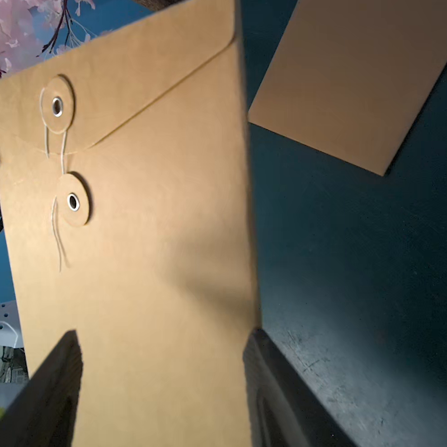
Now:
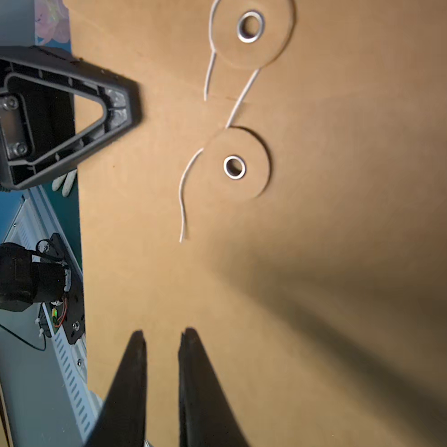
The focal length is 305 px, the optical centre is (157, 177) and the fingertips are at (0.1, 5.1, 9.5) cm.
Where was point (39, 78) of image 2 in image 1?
out of view
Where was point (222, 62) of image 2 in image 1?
[50, 131]
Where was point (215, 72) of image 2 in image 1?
[49, 139]
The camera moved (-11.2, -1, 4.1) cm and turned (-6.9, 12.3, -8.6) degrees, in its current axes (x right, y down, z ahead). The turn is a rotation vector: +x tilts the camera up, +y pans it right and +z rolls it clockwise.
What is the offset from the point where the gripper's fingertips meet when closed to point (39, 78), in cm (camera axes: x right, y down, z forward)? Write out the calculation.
In image 1: out of view, so can't triangulate
Depth: about 13.8 cm
Right of the camera: about -5.3 cm
Down from the camera: about -4.2 cm
From the fingertips = (right, down, depth) - fingertips = (-5.3, -4.2, 13.8) - (0.1, 5.1, 9.5) = (-5.4, -9.3, 4.3) cm
Between the fingers? no
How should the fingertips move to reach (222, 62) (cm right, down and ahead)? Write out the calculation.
In image 1: (50, 131)
Lens distortion: small
Corrected for the turn = (50, 131) rotated by (6.9, -12.3, 8.6) degrees = (-23, 62)
Disparity in x = -23 - 222 = -245 px
Pixels from centre = -23 - 157 = -180 px
Depth = (focal length * move right - pixels from centre * move ahead) / disparity = (305 * (-11.2) - (-180) * 4.1) / (-245) = (-3416 - (-738)) / (-245) = -2678 / (-245) = 10.9 cm
Right of the camera: about 2.3 cm
Down from the camera: about -3.8 cm
From the fingertips = (right, down, depth) - fingertips = (2.3, -3.8, 10.9) - (0.1, 5.1, 9.5) = (2.2, -8.9, 1.4) cm
Between the fingers? no
